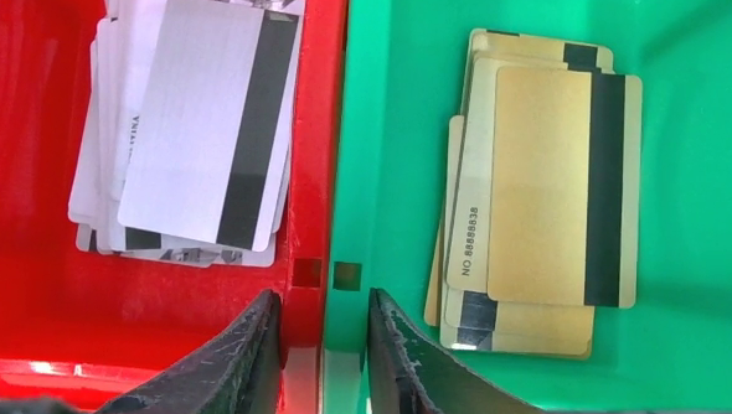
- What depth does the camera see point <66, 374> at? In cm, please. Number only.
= 15
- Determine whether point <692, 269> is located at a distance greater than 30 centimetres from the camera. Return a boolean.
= False
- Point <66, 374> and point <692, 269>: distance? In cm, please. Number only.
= 20
